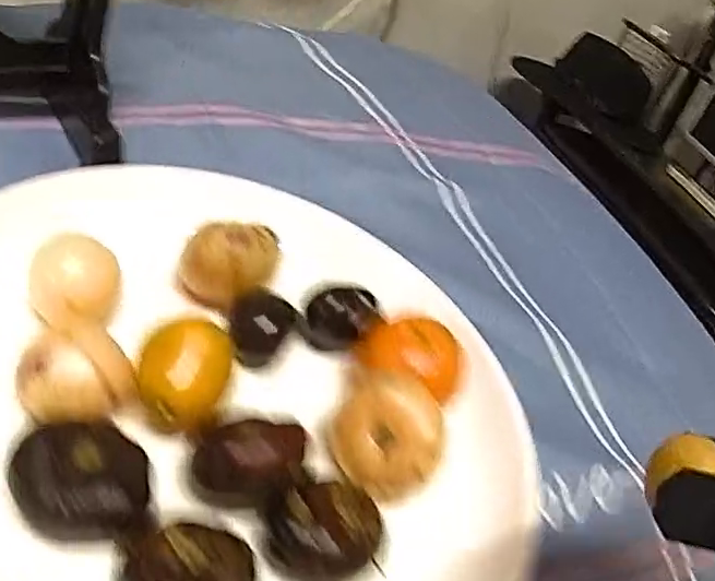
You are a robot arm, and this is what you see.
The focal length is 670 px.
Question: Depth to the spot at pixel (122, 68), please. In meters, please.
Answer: 0.446

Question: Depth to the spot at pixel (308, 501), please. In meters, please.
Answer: 0.207

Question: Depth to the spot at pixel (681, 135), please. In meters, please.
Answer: 1.489

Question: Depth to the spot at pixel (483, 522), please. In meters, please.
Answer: 0.245

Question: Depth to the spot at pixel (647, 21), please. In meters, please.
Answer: 1.454

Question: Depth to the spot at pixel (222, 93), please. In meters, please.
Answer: 0.452

